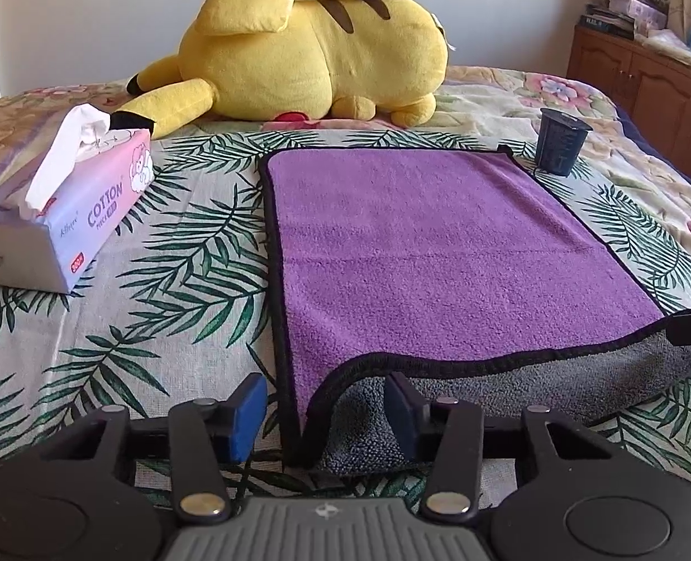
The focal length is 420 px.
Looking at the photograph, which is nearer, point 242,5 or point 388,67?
point 242,5

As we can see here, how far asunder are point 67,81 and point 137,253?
1489 millimetres

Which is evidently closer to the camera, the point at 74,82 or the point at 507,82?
the point at 507,82

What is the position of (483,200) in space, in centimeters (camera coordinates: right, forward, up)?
(11.7, 33.5, 6.8)

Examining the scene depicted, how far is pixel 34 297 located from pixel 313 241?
0.611ft

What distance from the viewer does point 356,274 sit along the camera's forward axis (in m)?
0.245

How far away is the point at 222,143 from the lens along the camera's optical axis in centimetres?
39.9

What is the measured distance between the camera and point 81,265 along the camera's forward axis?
0.222 m

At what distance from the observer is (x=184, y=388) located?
0.562ft

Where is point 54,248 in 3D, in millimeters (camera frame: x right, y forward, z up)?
(-163, 192, 19)

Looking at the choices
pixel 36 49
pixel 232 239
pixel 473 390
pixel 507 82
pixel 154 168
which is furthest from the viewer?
pixel 36 49

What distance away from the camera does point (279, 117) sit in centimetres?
49.1

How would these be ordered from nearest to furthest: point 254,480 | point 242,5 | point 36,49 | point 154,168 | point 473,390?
1. point 254,480
2. point 473,390
3. point 154,168
4. point 242,5
5. point 36,49

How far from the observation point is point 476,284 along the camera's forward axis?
248mm

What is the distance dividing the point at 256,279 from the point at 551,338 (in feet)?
0.569

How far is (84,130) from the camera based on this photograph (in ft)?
0.771

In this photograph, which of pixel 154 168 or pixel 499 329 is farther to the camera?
pixel 154 168

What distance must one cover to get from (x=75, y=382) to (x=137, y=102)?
348 mm

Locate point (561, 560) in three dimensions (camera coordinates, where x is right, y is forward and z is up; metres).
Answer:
(0.031, 0.043, -0.039)

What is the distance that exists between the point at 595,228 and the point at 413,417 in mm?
327

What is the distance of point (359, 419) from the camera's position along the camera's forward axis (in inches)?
5.87

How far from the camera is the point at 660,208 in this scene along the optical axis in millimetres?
459

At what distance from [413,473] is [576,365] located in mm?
105
